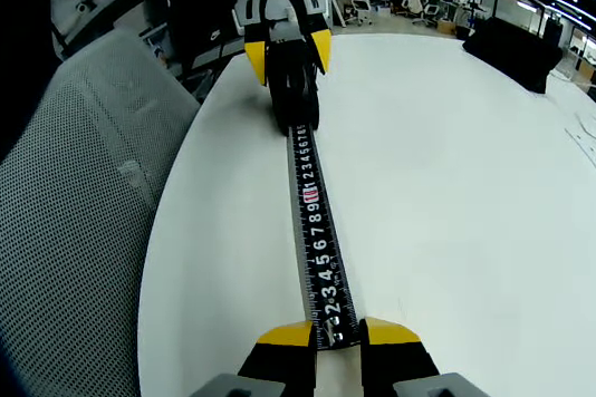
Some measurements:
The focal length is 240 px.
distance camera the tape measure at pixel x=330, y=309 0.126 meters.
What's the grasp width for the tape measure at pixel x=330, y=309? 0.025 meters.
